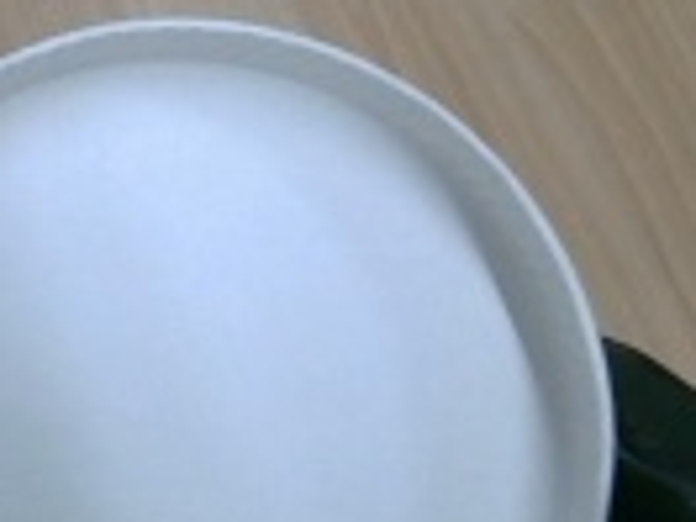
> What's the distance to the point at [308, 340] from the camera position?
81 mm
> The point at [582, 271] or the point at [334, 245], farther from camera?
the point at [582, 271]
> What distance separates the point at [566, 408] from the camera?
82 mm
